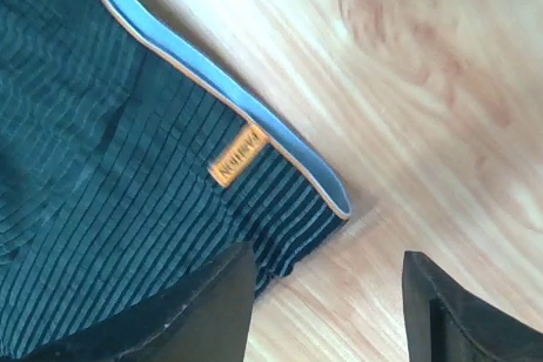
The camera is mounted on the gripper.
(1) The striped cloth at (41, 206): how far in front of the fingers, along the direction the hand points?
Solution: ~7.1 cm
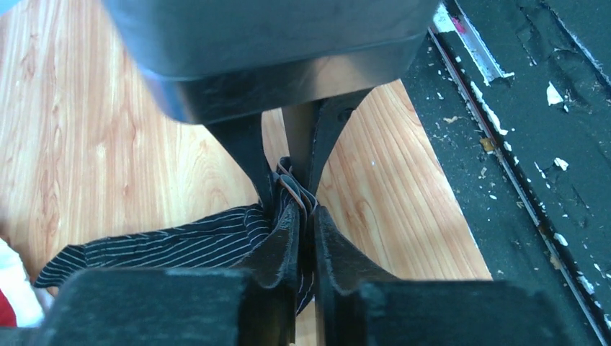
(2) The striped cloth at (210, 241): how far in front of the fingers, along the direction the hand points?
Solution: ~2.8 cm
